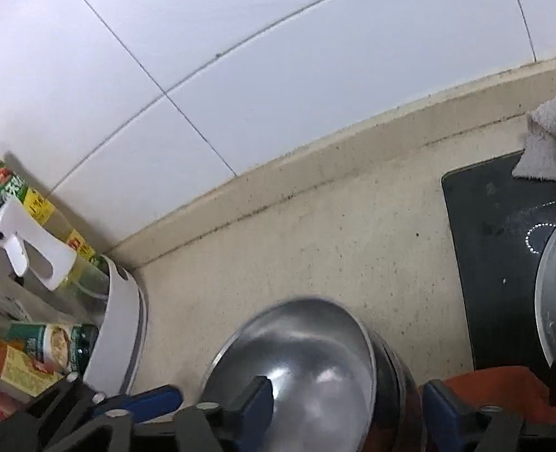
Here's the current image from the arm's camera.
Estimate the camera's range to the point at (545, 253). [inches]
approx. 8.8 in
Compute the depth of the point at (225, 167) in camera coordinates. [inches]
approx. 17.6 in
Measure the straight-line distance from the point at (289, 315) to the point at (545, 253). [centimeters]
approx. 17.1 cm
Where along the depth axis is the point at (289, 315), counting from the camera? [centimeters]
approx. 18.2 cm
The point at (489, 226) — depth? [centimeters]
approx. 26.6 cm
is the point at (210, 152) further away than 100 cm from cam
no
